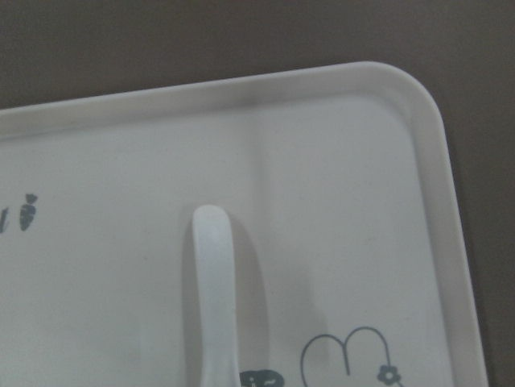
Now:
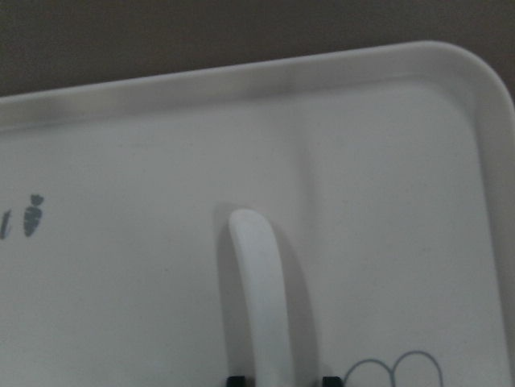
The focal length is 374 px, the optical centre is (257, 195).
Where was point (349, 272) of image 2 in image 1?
[305, 259]
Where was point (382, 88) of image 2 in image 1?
[332, 100]
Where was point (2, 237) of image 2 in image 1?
[1, 231]
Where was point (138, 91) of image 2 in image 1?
[121, 104]
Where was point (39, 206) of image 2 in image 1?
[33, 204]
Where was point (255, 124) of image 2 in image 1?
[222, 131]
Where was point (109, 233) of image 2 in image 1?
[95, 227]
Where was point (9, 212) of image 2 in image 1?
[6, 209]
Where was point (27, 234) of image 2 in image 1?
[23, 228]
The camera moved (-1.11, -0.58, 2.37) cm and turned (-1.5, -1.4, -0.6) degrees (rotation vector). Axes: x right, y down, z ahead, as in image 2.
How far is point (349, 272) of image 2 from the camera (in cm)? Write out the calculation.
Same point in image 1: (305, 259)
Lens distortion: small
With the camera's turn undone = (305, 259) rotated by (1.5, 1.4, 0.6) degrees = (313, 250)
Shift in x = 313 - 349 = -36 px
Pixels from centre = 313 - 257 = 56 px
Depth = (focal length * move right - pixels from centre * move ahead) / shift = (374 * (-1.11) - 56 * 2.37) / (-36) = (-415.14 - 132.72) / (-36) = -547.86 / (-36) = 15.2 cm
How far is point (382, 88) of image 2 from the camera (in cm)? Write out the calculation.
Same point in image 1: (332, 100)
Lens distortion: small
With the camera's turn undone = (332, 100) rotated by (1.5, 1.4, 0.6) degrees = (343, 90)
Shift in x = 343 - 382 = -39 px
Pixels from centre = 343 - 257 = 86 px
Depth = (focal length * move right - pixels from centre * move ahead) / shift = (374 * (-1.11) - 86 * 2.37) / (-39) = (-415.14 - 203.82) / (-39) = -618.96 / (-39) = 15.9 cm
